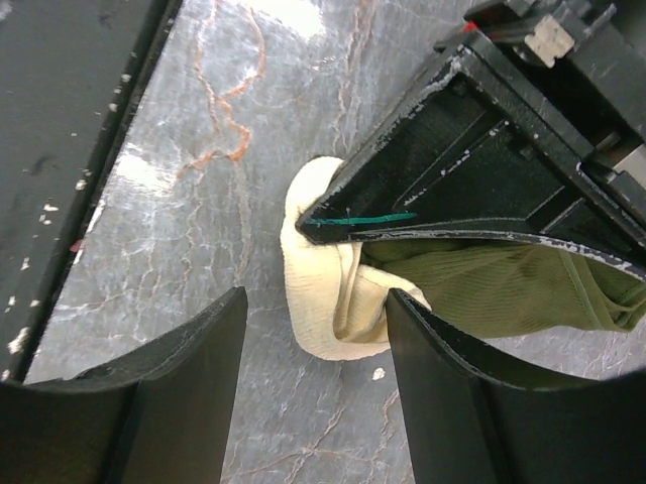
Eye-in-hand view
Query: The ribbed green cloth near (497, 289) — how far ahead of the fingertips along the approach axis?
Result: 22 mm
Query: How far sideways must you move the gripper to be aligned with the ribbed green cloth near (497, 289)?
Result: right: 85 mm
